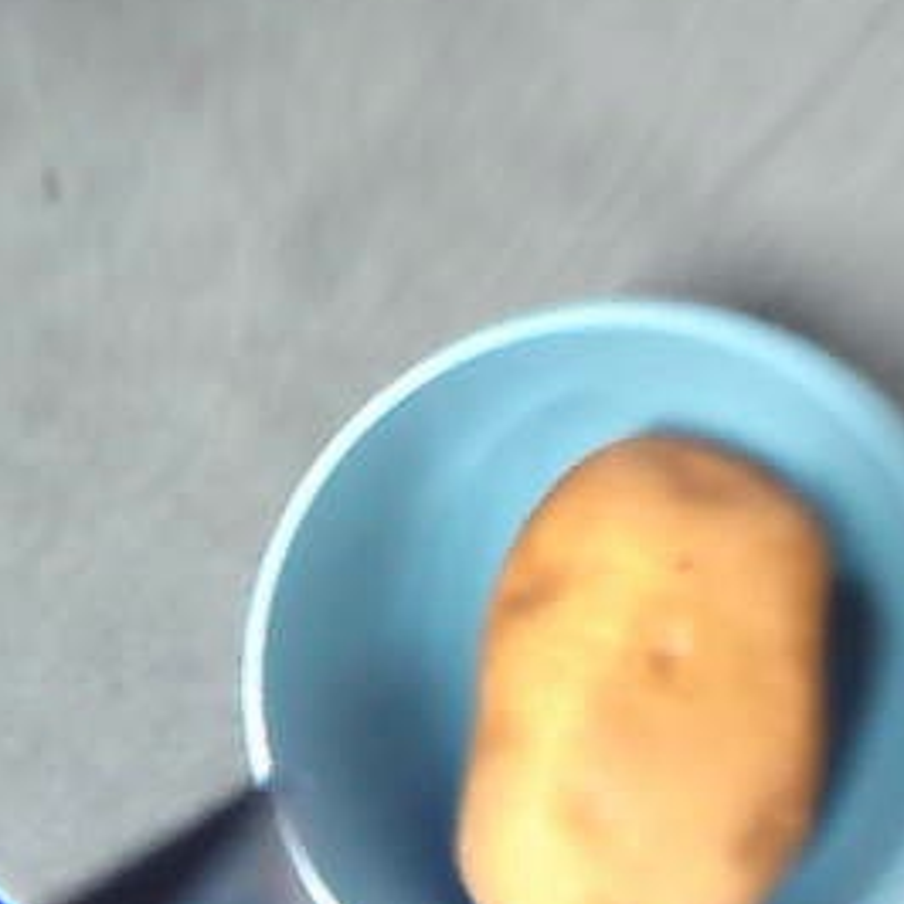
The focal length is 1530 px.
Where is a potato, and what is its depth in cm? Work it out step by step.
Pixel: (650, 722)
Opposite edges: (480, 687), (824, 733)
Size in pixels = √((824 - 480)² + (733 - 687)²) = 347 px
True size ≈ 5.9 cm
Distance = focal length × true size / size in pixels = 1530 × 5.9 / 347 = 26.0 cm
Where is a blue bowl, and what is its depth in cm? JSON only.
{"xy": [402, 521], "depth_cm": 27.0}
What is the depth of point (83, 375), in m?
0.301
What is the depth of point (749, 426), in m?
0.268
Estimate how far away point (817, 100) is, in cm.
30.3
